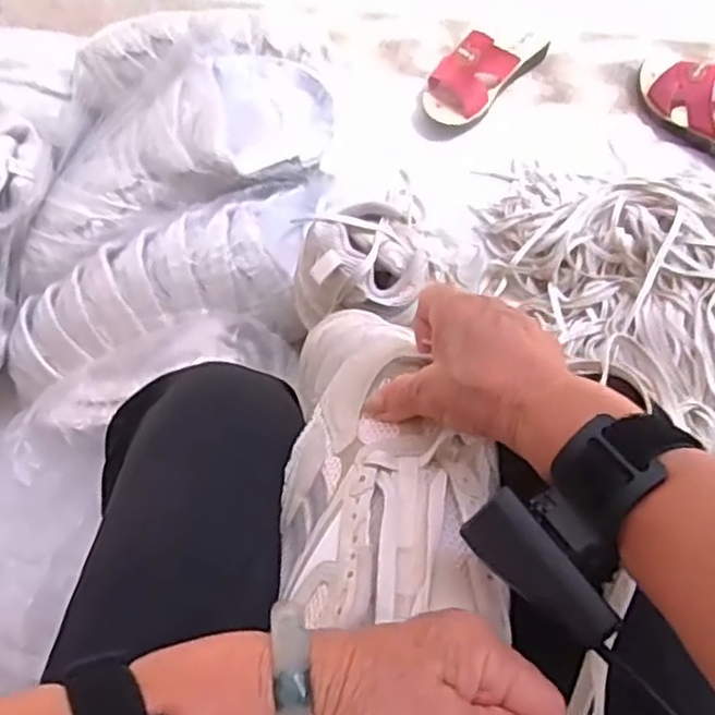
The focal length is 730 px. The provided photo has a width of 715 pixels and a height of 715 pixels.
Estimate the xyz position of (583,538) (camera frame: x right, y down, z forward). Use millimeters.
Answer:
(91, 73, 295)

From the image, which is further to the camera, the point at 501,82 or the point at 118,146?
the point at 501,82

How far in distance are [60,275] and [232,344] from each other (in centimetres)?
21.0

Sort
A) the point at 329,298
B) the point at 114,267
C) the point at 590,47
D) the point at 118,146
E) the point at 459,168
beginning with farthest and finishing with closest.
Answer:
the point at 590,47
the point at 459,168
the point at 118,146
the point at 114,267
the point at 329,298

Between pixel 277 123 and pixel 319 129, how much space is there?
0.049 meters

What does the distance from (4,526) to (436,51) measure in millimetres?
850

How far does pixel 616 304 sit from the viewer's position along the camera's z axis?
850 millimetres

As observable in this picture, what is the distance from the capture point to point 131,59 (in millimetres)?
897

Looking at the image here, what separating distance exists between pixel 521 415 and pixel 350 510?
0.103 metres

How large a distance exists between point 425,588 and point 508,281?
61.7cm

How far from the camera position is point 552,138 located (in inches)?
39.29

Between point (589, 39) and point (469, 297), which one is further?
point (589, 39)

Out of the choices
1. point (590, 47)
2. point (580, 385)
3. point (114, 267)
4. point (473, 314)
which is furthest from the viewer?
point (590, 47)

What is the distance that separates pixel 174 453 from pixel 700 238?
66.9 centimetres

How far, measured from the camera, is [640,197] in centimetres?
86.1

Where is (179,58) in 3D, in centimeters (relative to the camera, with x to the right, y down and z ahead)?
(-21.1, -35.4, 86.9)

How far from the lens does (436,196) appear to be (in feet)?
3.164

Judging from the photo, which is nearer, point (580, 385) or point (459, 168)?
point (580, 385)

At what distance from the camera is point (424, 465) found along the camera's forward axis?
1.262 feet

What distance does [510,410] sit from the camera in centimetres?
32.9

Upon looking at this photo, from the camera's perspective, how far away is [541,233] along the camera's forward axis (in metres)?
0.884

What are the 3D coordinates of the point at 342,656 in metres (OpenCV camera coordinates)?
(-0.005, 0.107, 0.263)

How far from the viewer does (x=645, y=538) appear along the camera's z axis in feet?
0.881
